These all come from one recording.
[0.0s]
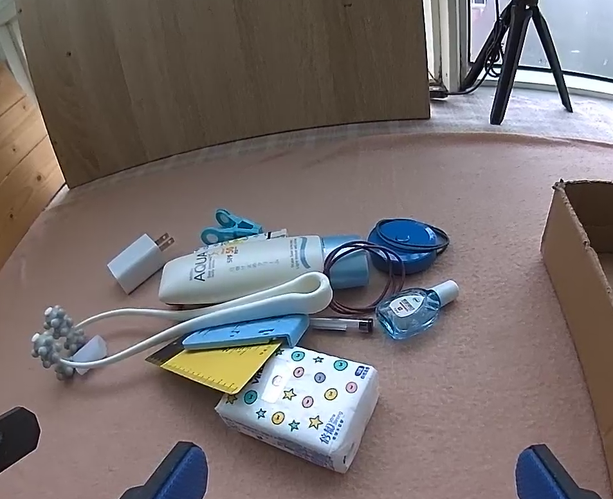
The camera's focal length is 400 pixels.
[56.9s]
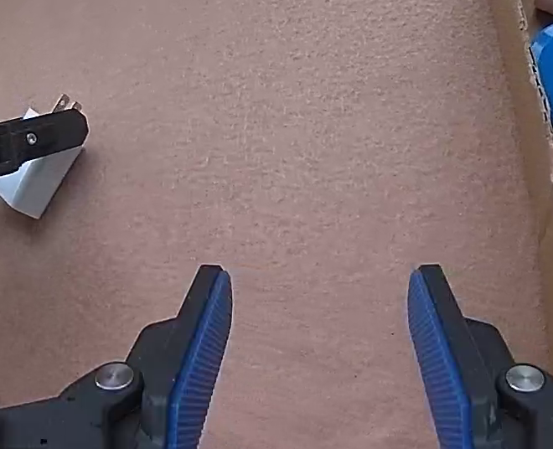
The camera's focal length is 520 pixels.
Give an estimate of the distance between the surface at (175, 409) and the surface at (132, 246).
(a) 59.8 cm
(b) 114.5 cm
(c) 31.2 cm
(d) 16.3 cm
d
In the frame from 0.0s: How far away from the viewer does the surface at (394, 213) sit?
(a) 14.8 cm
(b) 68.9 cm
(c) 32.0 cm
c
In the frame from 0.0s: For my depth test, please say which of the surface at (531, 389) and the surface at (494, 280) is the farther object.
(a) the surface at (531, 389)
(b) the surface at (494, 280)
b
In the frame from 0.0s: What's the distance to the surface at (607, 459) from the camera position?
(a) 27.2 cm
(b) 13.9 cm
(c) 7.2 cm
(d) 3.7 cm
b
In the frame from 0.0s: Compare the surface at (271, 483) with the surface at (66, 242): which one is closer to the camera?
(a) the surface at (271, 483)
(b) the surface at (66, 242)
a
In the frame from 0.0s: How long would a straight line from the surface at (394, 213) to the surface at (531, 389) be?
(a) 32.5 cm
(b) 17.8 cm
b
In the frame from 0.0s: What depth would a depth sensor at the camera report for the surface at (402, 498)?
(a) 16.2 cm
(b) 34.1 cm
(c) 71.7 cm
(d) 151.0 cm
a
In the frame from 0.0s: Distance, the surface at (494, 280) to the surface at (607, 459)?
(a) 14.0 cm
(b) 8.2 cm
a
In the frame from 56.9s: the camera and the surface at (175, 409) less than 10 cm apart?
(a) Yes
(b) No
a
